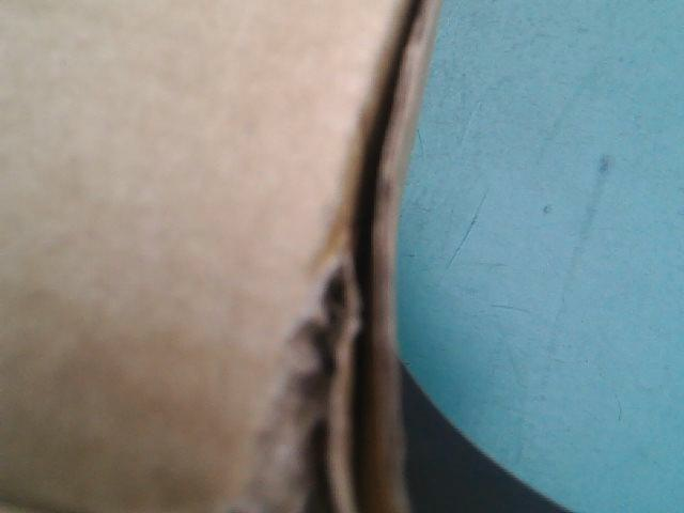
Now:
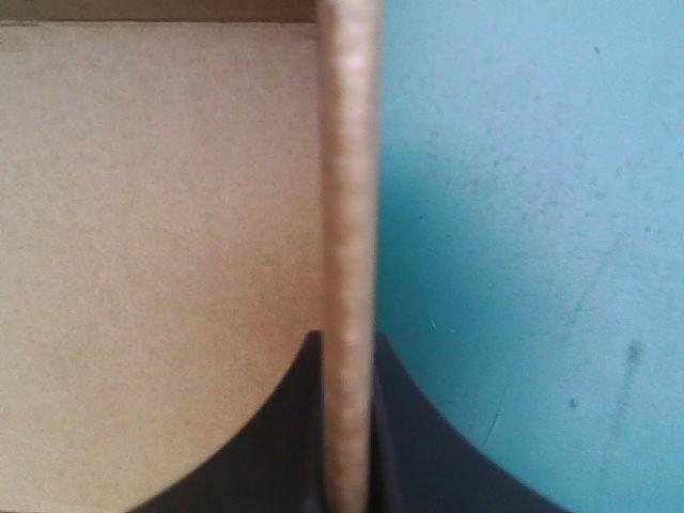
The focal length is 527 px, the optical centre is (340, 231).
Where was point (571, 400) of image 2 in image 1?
[545, 207]
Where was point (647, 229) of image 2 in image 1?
[620, 59]
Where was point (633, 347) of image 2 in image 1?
[604, 160]
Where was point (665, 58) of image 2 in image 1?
out of view
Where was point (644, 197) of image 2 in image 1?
[619, 32]
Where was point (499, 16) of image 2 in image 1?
out of view
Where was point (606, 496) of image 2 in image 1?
[572, 297]
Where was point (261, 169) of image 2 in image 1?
out of view
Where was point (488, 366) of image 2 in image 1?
[471, 176]
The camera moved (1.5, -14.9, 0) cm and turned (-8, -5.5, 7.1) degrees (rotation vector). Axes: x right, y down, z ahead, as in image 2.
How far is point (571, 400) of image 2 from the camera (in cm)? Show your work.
Same point in image 1: (545, 207)
Lens distortion: small
Without the rotation = (545, 207) rotated by (8, 5.5, -7.1) degrees = (601, 99)
Parallax in y = 99 - 400 = -301 px
Pixels from centre = 99 - 231 = -132 px
Depth = (focal length × move down - pixels from centre × move ahead) / parallax = (527 × (-14.9) - (-132) × 0) / (-301) = (-7852.3 - 0) / (-301) = -7852.3 / (-301) = 26.1 cm
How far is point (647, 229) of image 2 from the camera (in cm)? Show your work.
Same point in image 1: (620, 59)
Lens distortion: small
Without the rotation = (620, 59) rotated by (8, 5.5, -7.1) degrees = (678, -82)
Parallax in y = -82 - 229 = -311 px
Pixels from centre = -82 - 231 = -313 px
Depth = (focal length × move down - pixels from centre × move ahead) / parallax = (527 × (-14.9) - (-313) × 0) / (-311) = (-7852.3 - 0) / (-311) = -7852.3 / (-311) = 25.2 cm
